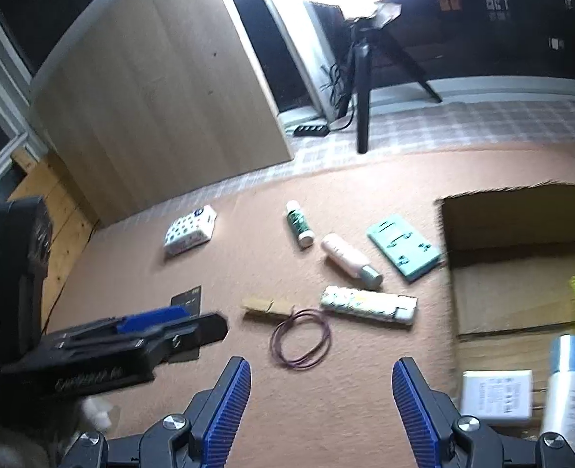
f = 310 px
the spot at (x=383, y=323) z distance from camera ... 22.8 cm.
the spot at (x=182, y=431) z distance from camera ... 6.7 cm.
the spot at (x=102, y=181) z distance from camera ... 60.7 cm.
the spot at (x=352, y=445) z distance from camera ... 17.2 cm.
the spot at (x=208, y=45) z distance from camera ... 38.1 cm.
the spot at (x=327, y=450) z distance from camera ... 17.6 cm.
